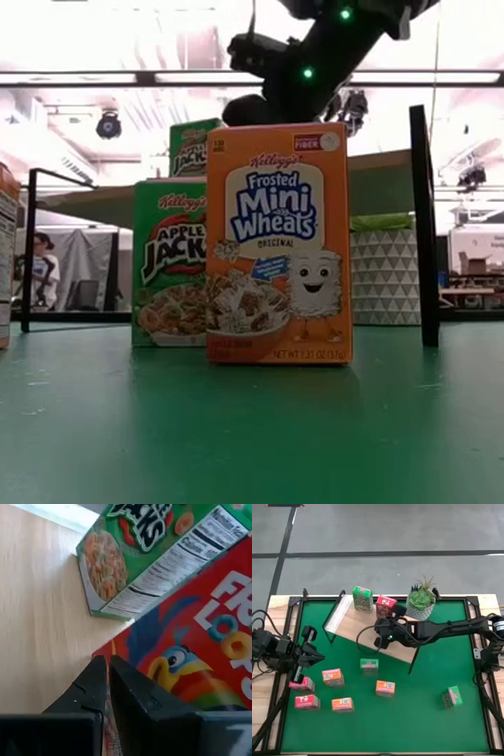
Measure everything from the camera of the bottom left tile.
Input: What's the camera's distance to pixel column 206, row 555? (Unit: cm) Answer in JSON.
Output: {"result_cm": 15.0}
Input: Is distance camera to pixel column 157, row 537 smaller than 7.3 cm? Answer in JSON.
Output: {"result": false}
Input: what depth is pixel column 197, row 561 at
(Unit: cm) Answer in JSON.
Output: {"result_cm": 15.3}
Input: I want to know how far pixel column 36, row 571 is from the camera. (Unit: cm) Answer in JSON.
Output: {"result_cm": 16.5}
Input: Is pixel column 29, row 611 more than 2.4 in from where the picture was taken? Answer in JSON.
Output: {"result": true}
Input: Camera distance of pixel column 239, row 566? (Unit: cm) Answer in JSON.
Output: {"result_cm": 9.3}
